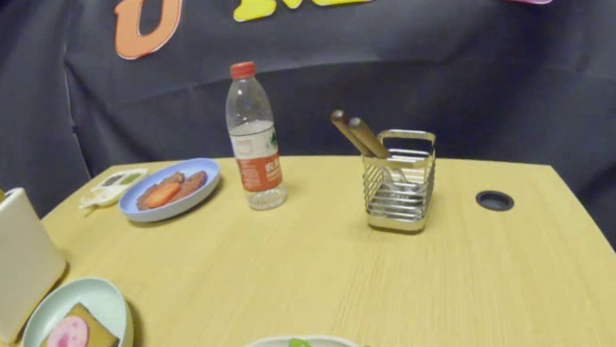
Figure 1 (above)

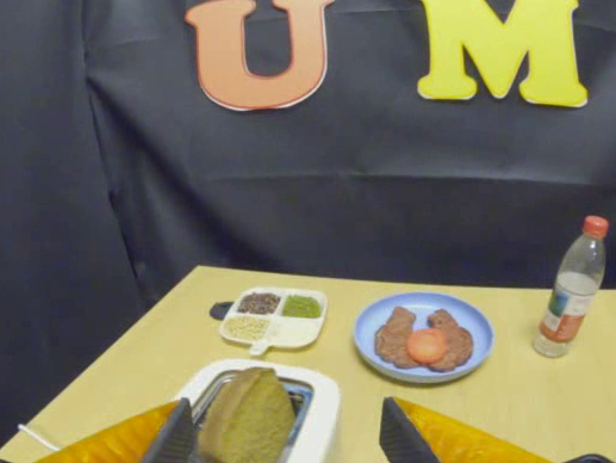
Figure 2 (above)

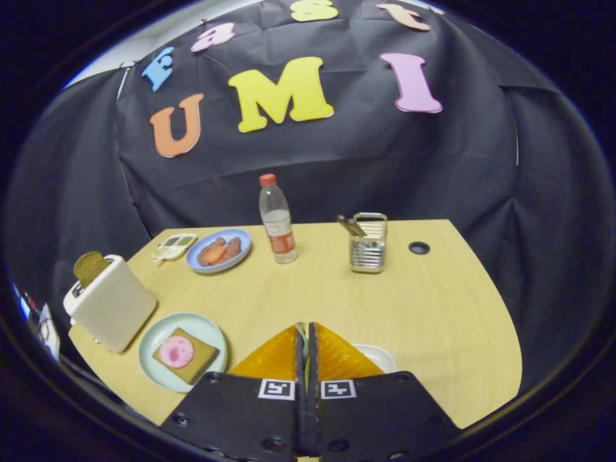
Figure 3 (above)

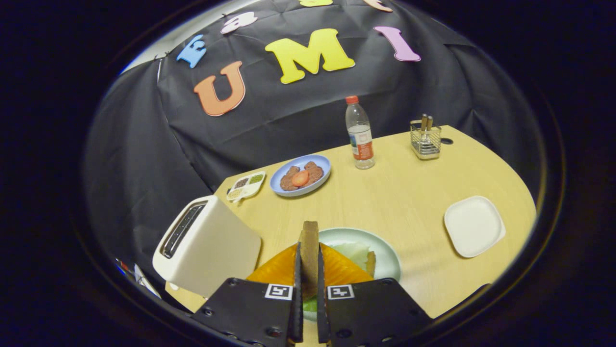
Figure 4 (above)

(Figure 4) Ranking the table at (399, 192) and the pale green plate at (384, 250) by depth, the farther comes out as the table.
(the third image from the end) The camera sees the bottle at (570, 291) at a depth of 42 cm.
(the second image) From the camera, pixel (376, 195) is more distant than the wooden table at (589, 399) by 42 cm.
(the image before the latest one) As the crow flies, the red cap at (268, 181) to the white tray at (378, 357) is 41 cm.
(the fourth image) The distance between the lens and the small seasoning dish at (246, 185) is 56 cm.
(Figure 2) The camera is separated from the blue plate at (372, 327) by 57 cm.
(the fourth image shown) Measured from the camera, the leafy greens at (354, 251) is 22 cm away.
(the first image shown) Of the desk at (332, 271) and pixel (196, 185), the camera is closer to the desk at (332, 271).
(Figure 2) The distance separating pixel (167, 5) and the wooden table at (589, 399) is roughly 114 cm.
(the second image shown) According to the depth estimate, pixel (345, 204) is 80 cm from the camera.
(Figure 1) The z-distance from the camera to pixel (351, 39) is 62 cm.
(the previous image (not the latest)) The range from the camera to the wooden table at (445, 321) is 26 cm.
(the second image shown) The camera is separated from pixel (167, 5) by 68 cm.
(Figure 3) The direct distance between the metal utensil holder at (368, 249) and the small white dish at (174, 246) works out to 64 cm.
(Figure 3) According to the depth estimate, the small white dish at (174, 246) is 63 cm from the camera.
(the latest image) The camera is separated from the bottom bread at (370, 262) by 19 cm.
